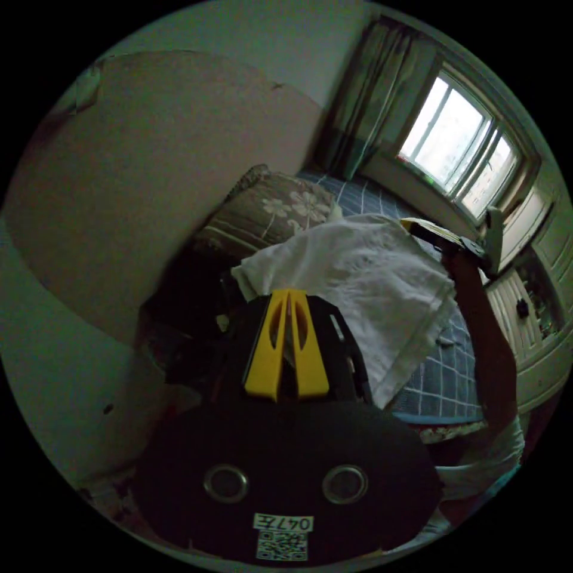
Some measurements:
farther of the spot at x=230, y=428 and the spot at x=230, y=378	The spot at x=230, y=378.
3D dist the spot at x=321, y=415 to the spot at x=319, y=360	2.8 cm.
distance camera to the spot at x=335, y=428	4.3 cm.
the spot at x=319, y=360 observed depth	7.3 cm.
